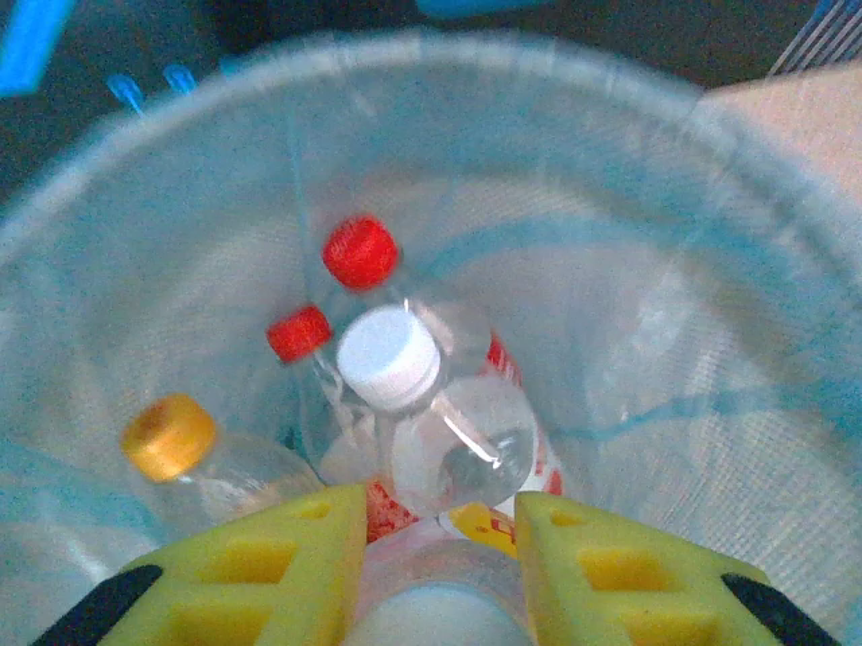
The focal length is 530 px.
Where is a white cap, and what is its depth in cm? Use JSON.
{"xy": [387, 350], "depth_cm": 17.5}
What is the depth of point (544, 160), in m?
0.196
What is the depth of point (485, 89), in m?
0.176
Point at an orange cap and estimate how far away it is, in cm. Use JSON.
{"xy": [169, 438], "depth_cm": 20.3}
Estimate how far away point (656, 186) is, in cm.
18.0
